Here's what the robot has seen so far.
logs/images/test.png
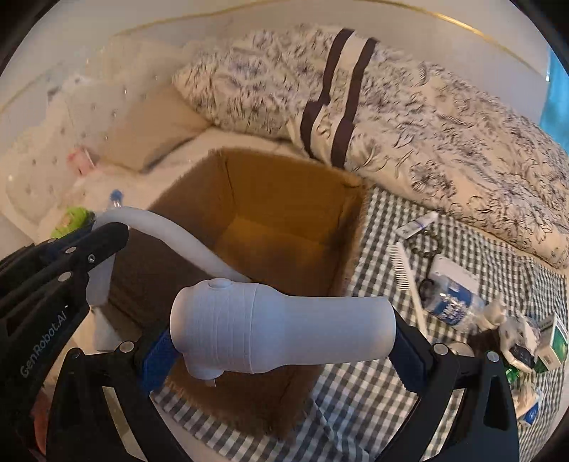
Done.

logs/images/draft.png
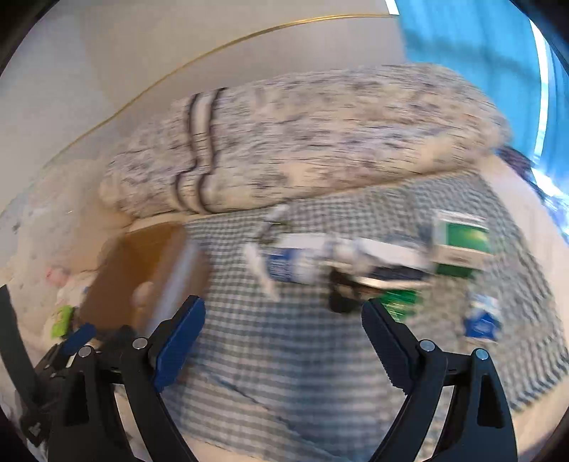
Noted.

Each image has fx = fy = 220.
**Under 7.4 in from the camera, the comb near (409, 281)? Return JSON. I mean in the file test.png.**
{"estimate": false}

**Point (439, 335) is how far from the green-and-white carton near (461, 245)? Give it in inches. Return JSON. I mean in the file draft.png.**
{"estimate_in": 5.2}

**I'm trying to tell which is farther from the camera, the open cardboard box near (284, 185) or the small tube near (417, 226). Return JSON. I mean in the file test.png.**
{"estimate": "small tube"}

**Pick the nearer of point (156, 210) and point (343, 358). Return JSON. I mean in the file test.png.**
{"estimate": "point (343, 358)"}

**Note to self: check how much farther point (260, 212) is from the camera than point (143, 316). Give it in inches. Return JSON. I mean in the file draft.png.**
{"estimate_in": 12.8}

